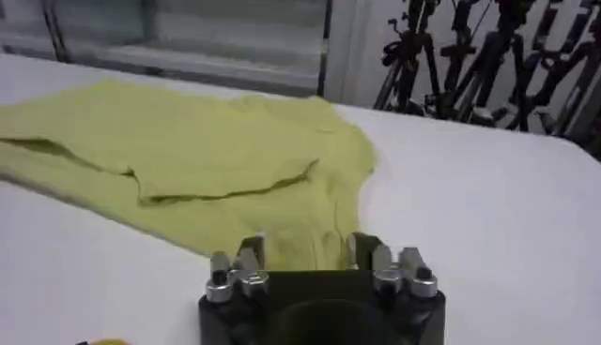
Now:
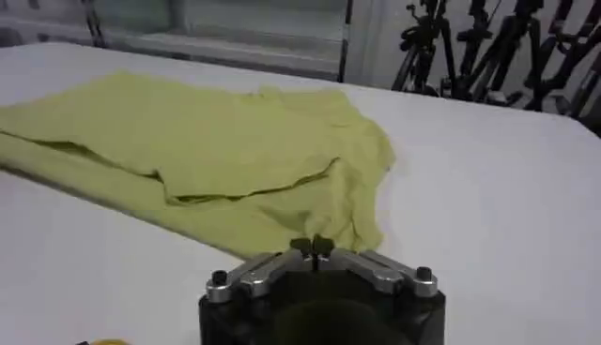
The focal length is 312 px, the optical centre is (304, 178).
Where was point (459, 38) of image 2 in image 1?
[443, 54]
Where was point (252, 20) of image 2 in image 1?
[230, 33]
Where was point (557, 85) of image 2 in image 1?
[541, 102]
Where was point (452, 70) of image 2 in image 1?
[436, 86]
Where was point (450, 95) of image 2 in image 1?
[434, 111]
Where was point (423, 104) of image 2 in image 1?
[407, 123]
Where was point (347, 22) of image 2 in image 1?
[326, 37]
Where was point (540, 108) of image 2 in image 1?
[526, 125]
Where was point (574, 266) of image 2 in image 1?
out of view
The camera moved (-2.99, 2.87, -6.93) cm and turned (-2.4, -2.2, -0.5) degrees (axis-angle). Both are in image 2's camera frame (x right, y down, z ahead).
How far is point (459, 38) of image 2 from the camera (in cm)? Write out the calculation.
Same point in image 1: (443, 54)
Lens distortion: small
Without the rotation = (443, 54) rotated by (2.4, 2.2, 0.5) degrees = (461, 37)
Disparity in x = 461 - 459 = 2 px, too small to triangulate
Estimated depth: about 99.4 cm
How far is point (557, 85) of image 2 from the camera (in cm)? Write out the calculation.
Same point in image 1: (541, 102)
Lens distortion: small
Without the rotation = (541, 102) rotated by (2.4, 2.2, 0.5) degrees = (564, 88)
Disparity in x = 564 - 557 = 7 px, too small to triangulate
Estimated depth: about 113.1 cm
